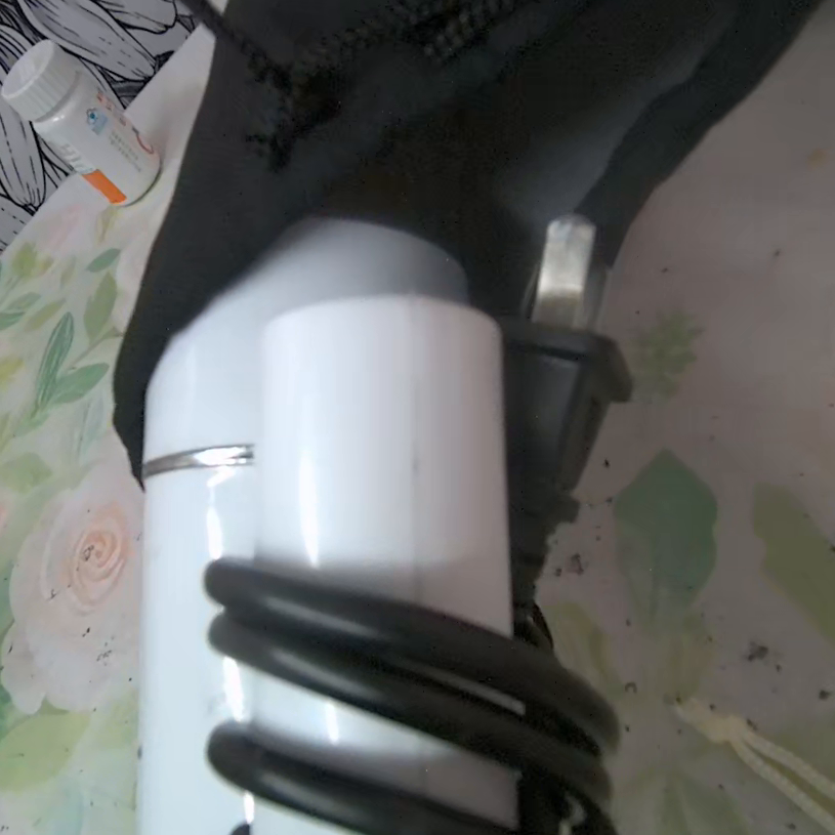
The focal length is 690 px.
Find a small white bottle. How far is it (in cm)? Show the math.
Position in the image: (53, 89)
Endpoints: (57, 150), (111, 96)
Size in pixels = √((111 − 57)² + (150 − 96)²) = 76 px
Physical size ≈ 4.1 cm
Distance = focal length × physical size ÷ size in pixels = 690 × 4.1 ÷ 76 = 37.2 cm
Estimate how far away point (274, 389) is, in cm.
8.2
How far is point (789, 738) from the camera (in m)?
0.170
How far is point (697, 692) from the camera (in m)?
0.183
